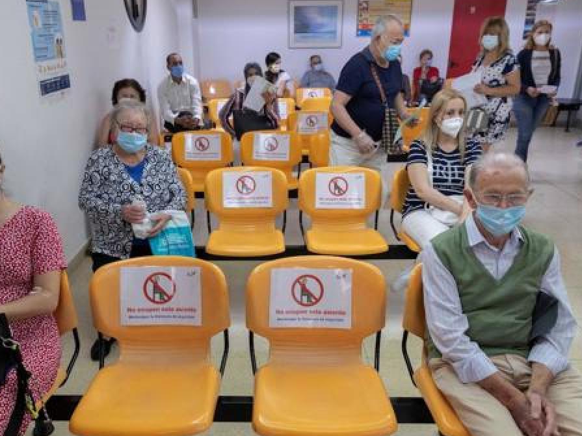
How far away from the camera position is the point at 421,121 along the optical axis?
5723 mm

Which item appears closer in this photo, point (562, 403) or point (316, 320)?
point (562, 403)

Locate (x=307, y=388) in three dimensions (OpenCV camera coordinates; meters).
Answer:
(0.06, 0.62, 1.80)

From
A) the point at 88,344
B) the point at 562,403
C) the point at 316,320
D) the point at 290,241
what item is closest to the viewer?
the point at 562,403

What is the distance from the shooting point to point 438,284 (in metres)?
1.73

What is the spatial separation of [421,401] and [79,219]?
119 inches

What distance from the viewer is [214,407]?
1690 mm

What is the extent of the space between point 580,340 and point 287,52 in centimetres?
829

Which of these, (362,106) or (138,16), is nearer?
(362,106)

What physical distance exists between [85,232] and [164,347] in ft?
7.72

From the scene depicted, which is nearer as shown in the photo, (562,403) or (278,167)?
(562,403)

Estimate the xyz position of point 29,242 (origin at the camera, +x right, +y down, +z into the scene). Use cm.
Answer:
(-94, 9, 174)

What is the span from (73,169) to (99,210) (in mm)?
1418

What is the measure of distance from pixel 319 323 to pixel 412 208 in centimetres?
131

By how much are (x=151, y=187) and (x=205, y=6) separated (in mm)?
8102

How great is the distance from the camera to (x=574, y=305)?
3320 mm

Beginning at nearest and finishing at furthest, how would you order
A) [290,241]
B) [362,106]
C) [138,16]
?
[362,106] < [290,241] < [138,16]

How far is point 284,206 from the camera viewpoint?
3.22m

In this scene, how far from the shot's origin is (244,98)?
5125 mm

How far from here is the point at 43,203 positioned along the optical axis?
3.18 metres

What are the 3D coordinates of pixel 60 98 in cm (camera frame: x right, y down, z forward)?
(-166, -86, 347)

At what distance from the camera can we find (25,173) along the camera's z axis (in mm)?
2955

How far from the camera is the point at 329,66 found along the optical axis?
398 inches
